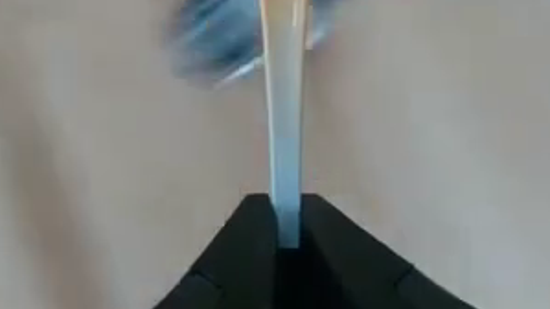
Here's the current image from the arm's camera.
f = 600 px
### Measure the surface at (166, 289) to the surface at (481, 177), straight line.
Options: 2.4 inches | 4.4 inches
4.4 inches

### How far away from the viewer does the surface at (481, 177) sit?
Options: 8.1 inches | 16.2 inches
8.1 inches

### How far is the surface at (539, 83) to the surface at (389, 131)?
Options: 1.3 inches | 0.8 inches | 2.1 inches
2.1 inches

### Distance of the surface at (423, 238) relative to the surface at (482, 171)? I need it in inches.
1.2 inches

### Depth reading at the surface at (166, 289)?
Options: 8.0 inches | 12.6 inches
8.0 inches

